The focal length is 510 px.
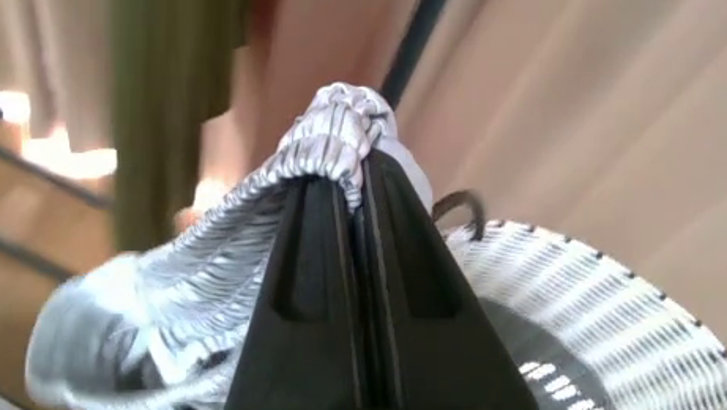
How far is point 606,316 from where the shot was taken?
2.160 ft

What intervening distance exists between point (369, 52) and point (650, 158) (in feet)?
1.26

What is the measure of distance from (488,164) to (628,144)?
0.17m

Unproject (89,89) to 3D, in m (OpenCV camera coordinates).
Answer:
(-0.502, -0.212, 0.880)

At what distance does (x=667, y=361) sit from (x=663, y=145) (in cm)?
25.8

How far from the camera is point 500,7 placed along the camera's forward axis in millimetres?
582

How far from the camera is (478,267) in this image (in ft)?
2.08

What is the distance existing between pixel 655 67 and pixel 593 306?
0.29m

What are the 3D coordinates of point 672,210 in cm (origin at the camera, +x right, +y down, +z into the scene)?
(42.5, 0.7, 75.1)

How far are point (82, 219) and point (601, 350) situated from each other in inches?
32.28

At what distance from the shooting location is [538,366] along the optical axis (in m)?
0.73

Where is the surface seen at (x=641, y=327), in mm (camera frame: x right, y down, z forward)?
(317, 140, 628)

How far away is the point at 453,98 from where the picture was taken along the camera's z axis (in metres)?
0.69

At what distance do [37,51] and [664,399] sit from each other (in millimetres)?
1036

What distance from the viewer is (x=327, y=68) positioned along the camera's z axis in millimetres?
680

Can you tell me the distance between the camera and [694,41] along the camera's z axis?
1.860ft

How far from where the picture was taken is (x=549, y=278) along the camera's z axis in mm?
643

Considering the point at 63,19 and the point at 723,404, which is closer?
the point at 723,404

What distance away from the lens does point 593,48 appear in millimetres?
593
